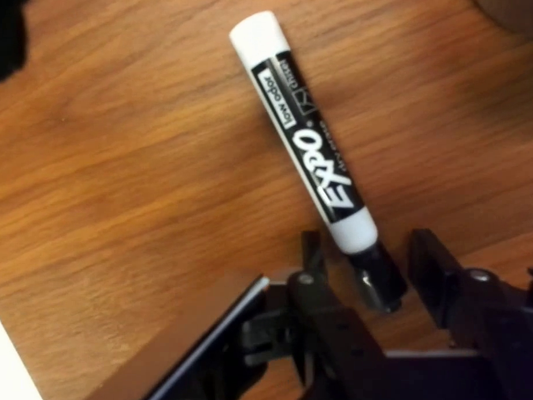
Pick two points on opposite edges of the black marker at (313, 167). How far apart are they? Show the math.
True span ≈ 1.7 cm
Edges: (299, 175), (340, 154)
Span in the image = √((340 − 299)² + (175 − 154)²) = 46 px
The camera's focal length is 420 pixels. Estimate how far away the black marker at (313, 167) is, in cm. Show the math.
Depth = focal length × true span ÷ span in the image = 420 × 1.7 ÷ 46 = 15.5 cm
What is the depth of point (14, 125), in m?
0.183
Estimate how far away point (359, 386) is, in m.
0.080
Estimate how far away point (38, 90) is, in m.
0.178
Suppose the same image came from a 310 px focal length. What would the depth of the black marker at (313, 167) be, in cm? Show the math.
Depth = focal length × true span ÷ span in the image = 310 × 1.7 ÷ 46 = 11.5 cm
